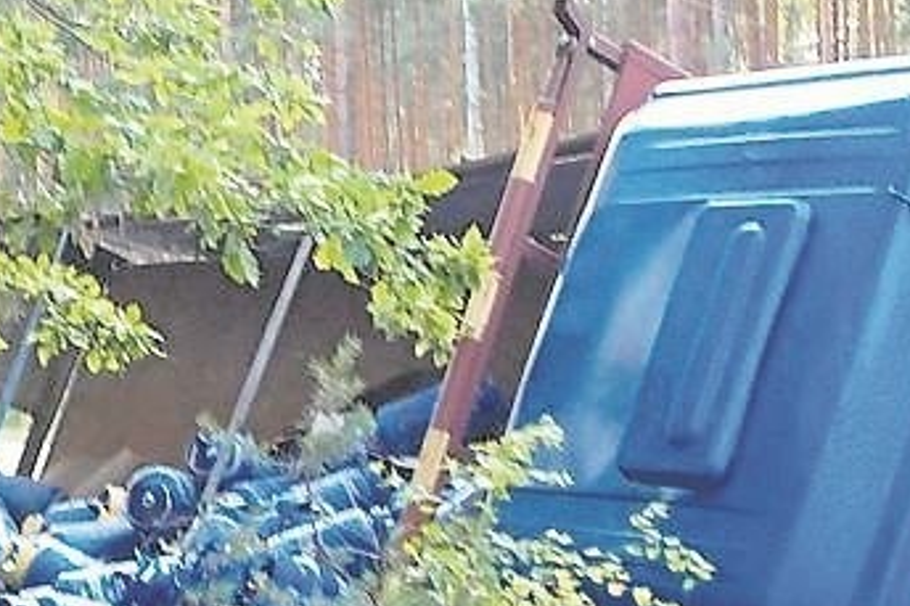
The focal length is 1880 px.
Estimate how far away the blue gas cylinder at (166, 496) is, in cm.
759.8
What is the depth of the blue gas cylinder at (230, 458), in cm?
747.5
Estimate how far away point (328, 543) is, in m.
5.66
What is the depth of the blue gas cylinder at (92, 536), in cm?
739.8
